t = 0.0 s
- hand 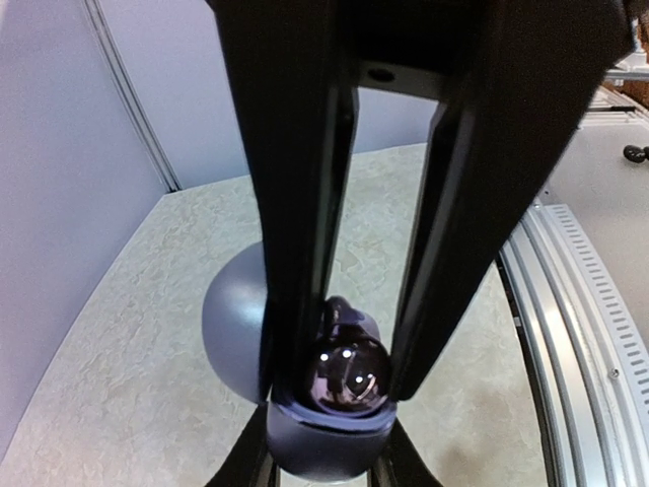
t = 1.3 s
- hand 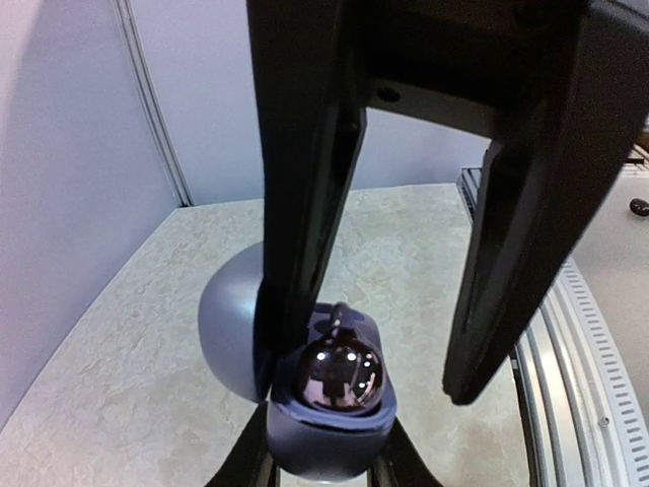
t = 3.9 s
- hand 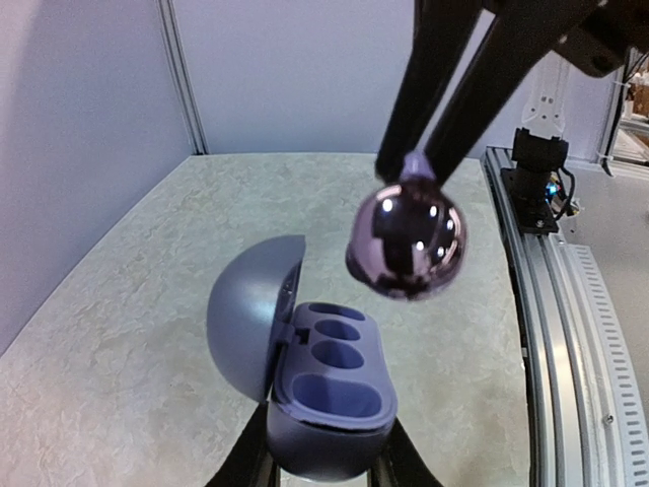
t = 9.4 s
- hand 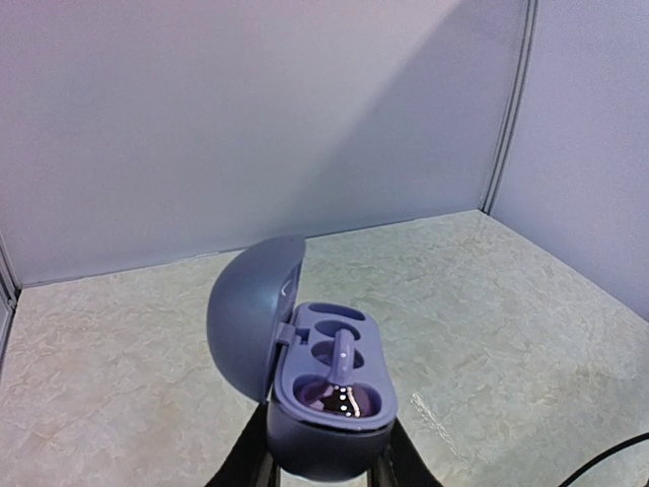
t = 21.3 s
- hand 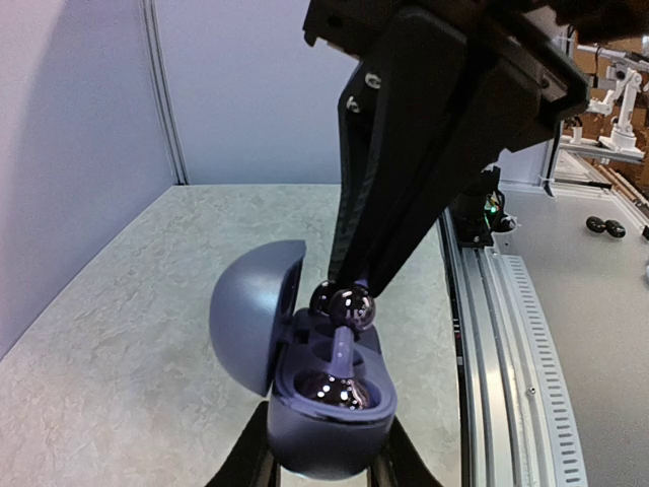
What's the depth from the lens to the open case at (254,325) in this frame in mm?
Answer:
62
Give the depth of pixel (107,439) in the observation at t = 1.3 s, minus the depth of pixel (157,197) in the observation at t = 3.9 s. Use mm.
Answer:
-358
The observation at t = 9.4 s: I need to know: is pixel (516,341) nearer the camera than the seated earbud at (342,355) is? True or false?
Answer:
false
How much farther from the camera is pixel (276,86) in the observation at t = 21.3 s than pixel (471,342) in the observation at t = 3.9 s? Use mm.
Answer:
452
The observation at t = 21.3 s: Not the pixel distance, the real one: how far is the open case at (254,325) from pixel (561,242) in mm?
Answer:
696
